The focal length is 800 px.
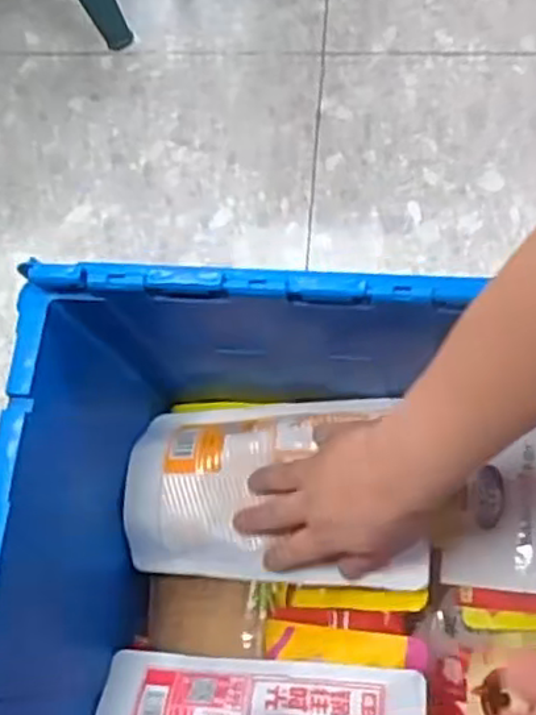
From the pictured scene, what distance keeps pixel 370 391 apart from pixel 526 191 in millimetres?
756

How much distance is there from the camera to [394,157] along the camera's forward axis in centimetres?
134.2

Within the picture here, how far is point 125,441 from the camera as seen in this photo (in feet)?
2.20

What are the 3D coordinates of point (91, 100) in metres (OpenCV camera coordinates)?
(-0.307, -0.459, 1.453)

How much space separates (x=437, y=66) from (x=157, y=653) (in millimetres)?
1108

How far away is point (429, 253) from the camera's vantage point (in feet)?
4.22

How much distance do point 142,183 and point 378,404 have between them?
0.87m

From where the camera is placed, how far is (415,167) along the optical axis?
133.1cm

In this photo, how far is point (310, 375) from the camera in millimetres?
657

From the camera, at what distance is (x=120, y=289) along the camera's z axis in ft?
1.71

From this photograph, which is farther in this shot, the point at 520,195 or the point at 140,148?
the point at 140,148

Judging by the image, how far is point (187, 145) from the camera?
1.42 meters

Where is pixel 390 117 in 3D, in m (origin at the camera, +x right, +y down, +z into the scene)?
(0.216, -0.419, 1.363)

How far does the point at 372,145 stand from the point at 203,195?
0.30 m

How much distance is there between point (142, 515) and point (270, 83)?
971 mm

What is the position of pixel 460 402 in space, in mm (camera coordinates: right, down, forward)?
(106, 24, 429)

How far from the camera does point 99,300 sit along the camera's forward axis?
53.2 centimetres

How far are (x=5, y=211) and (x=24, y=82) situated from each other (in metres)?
0.23

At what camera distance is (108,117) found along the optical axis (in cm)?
144.3
